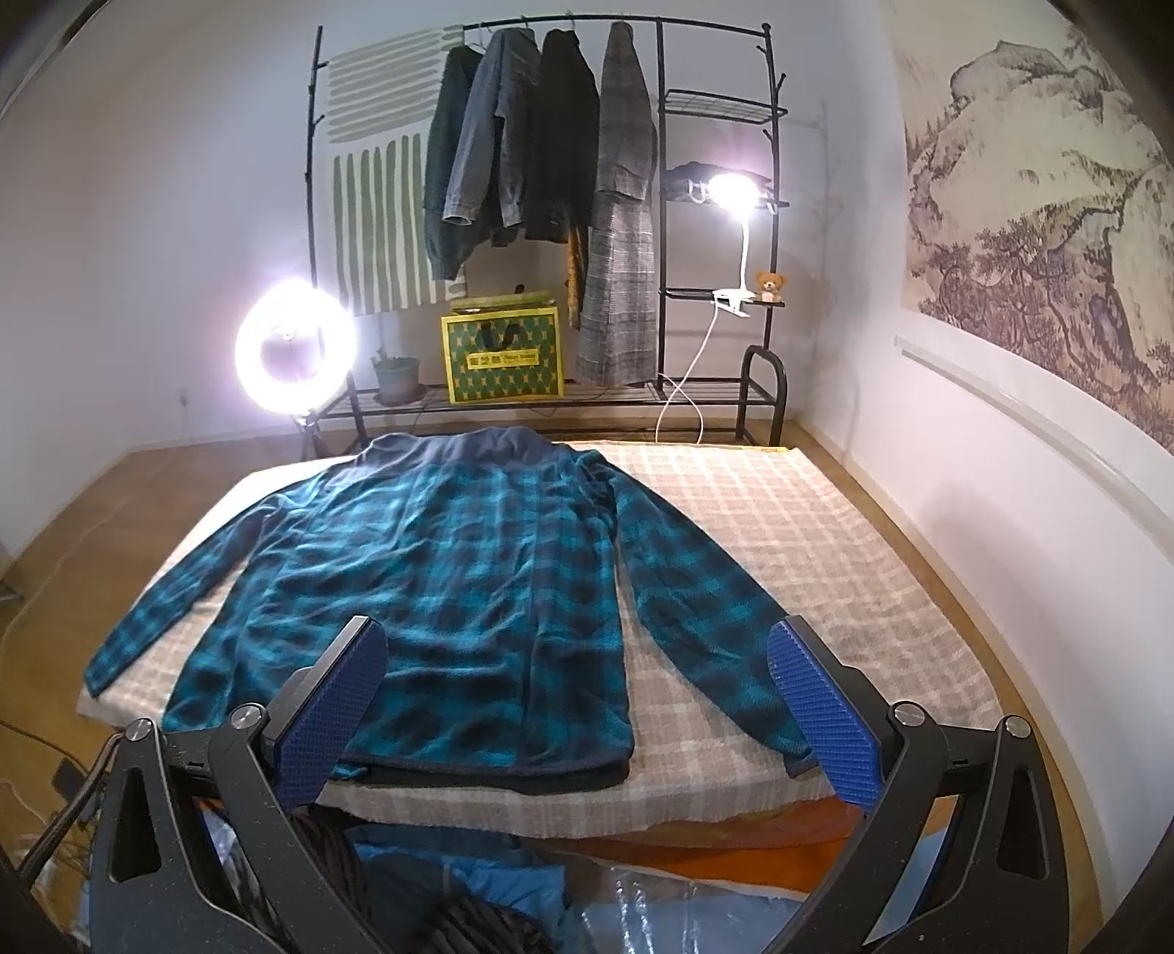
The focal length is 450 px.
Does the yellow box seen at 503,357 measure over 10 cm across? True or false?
true
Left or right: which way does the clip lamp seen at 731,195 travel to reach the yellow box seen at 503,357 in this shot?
left
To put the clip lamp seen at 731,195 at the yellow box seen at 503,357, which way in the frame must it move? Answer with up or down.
down
